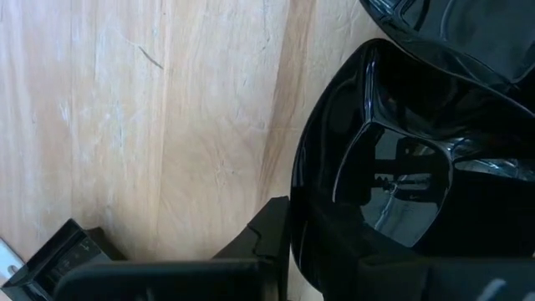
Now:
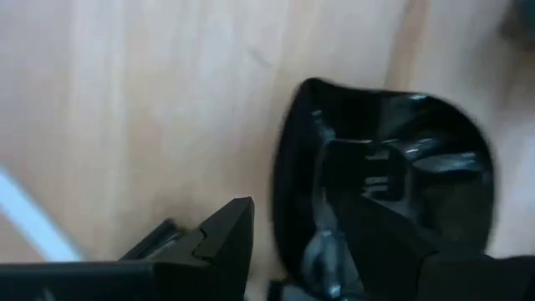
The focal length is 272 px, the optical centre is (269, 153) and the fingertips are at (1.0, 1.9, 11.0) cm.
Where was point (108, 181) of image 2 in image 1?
[26, 182]
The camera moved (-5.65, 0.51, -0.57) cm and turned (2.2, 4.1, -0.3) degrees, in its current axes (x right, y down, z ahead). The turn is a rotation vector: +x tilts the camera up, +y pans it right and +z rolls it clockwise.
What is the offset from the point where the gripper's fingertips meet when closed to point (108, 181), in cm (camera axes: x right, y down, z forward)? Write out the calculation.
In image 1: (26, 182)
Lens distortion: small
Without the rotation = (26, 182) rotated by (-2.2, -4.1, 0.3) degrees = (-13, 194)
Disparity in x = -13 − 108 = -121 px
Pixels from centre = -13 − 269 = -282 px
Depth = (focal length × move right − pixels from centre × move ahead) ÷ disparity = (272 × (-5.65) − (-282) × (-0.57)) ÷ (-121) = (-1536.8 − 160.74) ÷ (-121) = -1697.54 ÷ (-121) = 14.0 cm
Right of the camera = (x − centre x) × depth ÷ focal length = (108 − 269) × 14.0 ÷ 272 = -8.3 cm
Down from the camera = (y − centre y) × depth ÷ focal length = (181 − 153) × 14.0 ÷ 272 = 1.4 cm
From the fingertips = (right, down, depth) − fingertips = (-8.3, 1.4, 14.0) − (1.0, 1.9, 11.0) = (-9.3, -0.5, 3.0) cm
If I closed now, would that point be between the fingertips? no
